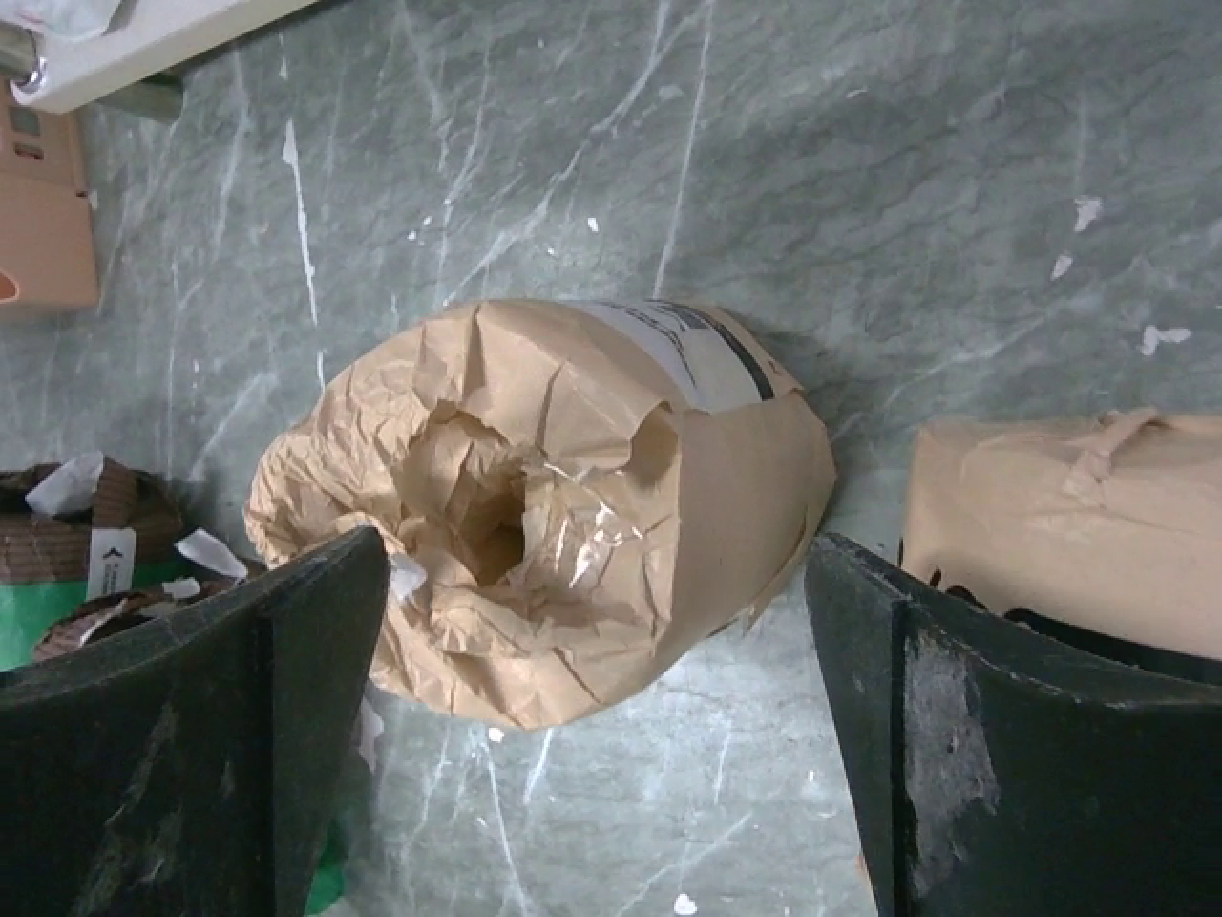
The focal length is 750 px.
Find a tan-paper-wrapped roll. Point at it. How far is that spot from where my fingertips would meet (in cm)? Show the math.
Where the fingertips would meet: at (609, 538), depth ~ 14.9 cm
Tan-paper-wrapped roll: at (592, 482), depth ~ 16.1 cm
Forward = object depth - fingertip depth = 16.1 - 14.9 = 1.2 cm
Right of the fingertips ~ -0.4 cm
Down from the fingertips ~ -1.1 cm
Straight-line distance = sqrt(forward**2 + right**2 + down**2) = sqrt(1.2**2 + (-0.4)**2 + (-1.1)**2) = 1.7 cm
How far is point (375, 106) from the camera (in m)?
0.34
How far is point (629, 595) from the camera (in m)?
0.16
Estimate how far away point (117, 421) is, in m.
0.46
